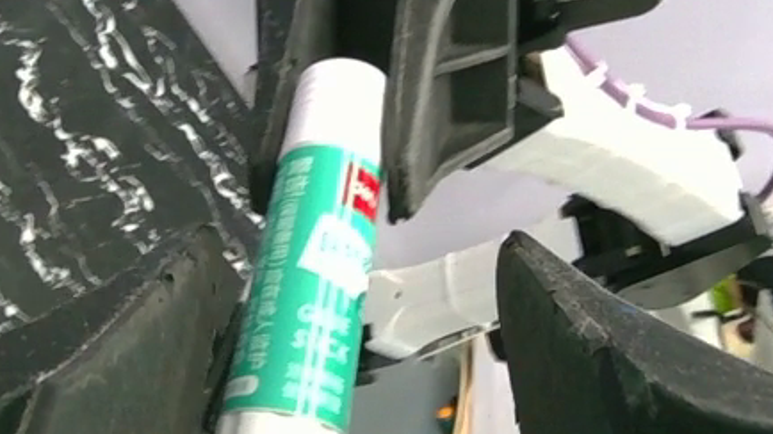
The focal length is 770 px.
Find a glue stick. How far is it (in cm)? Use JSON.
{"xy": [287, 401], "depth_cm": 10.6}
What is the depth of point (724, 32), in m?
0.754
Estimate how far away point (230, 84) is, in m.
0.846
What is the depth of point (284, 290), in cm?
11.7
